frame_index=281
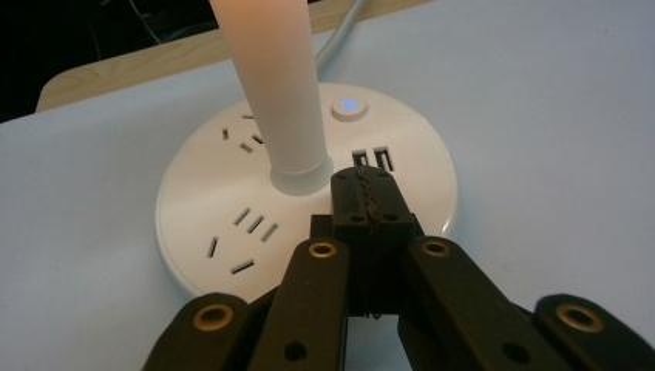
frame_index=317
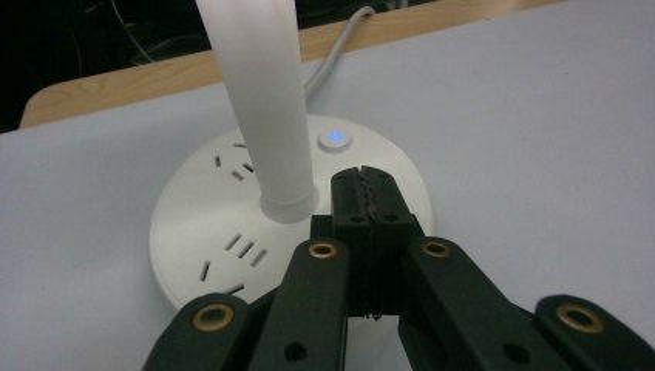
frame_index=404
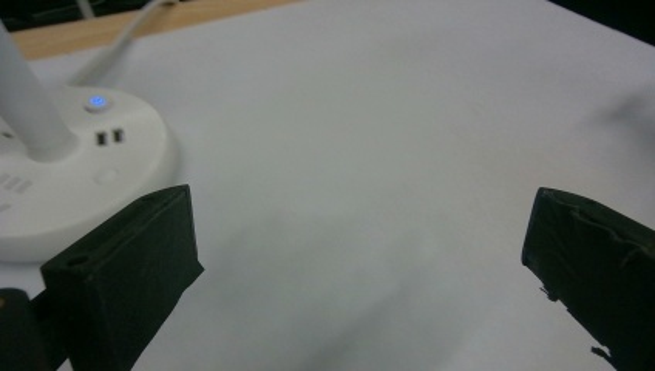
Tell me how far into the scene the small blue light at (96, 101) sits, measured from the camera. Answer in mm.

208 millimeters

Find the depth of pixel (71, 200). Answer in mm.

165 millimeters

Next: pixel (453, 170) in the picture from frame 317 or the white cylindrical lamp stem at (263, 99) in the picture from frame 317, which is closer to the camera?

The white cylindrical lamp stem at (263, 99) in the picture from frame 317

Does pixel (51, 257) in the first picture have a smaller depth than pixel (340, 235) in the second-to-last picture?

No

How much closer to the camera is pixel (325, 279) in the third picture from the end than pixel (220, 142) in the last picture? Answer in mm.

178 millimeters

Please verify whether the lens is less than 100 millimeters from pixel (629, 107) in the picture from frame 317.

No

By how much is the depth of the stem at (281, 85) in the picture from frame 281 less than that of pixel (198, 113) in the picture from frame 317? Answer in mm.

141 millimeters

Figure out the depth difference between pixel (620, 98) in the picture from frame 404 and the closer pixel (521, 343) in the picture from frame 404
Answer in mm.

170 millimeters

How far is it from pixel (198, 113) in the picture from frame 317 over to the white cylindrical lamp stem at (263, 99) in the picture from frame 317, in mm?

158 millimeters

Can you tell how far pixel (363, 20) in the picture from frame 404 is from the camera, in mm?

390 millimeters

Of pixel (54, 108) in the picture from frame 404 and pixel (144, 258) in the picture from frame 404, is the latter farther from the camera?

No

